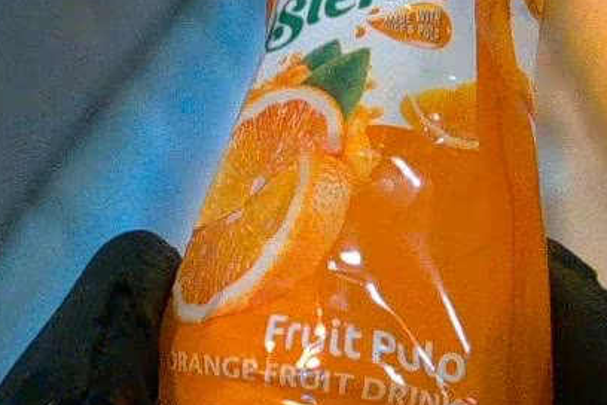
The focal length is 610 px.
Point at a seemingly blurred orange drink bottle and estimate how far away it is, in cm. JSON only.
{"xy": [374, 209], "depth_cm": 7.0}
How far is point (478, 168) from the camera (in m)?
0.073
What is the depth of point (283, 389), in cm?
6.4
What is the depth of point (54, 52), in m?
0.143
